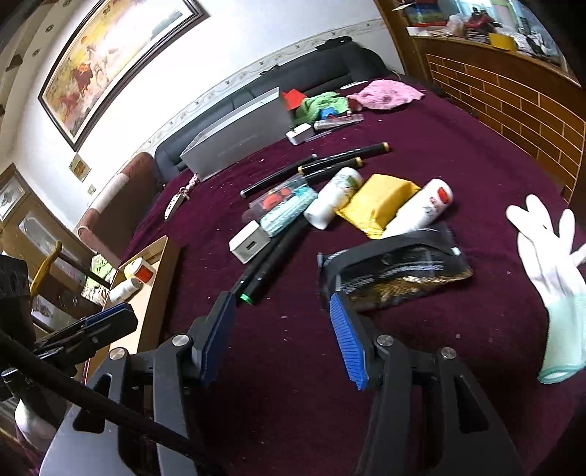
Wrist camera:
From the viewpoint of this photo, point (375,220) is 20.3 centimetres away.
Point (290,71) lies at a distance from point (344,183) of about 140.9 centimetres.
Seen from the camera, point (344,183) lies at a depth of 24.6 centimetres.
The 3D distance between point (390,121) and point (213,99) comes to 157.6 centimetres.
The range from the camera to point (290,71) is 118.9 centimetres.
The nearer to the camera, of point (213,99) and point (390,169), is point (390,169).
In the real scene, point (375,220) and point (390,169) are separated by 11.4 centimetres, point to point.
